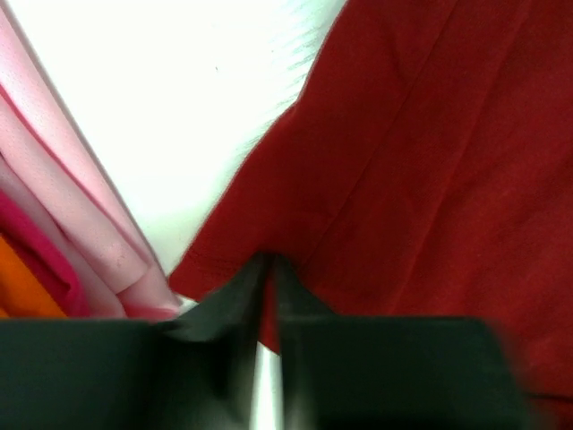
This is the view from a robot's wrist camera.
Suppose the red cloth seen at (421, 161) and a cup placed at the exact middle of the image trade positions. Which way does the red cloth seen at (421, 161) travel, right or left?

Left

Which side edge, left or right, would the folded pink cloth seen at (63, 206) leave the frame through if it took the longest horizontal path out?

Right

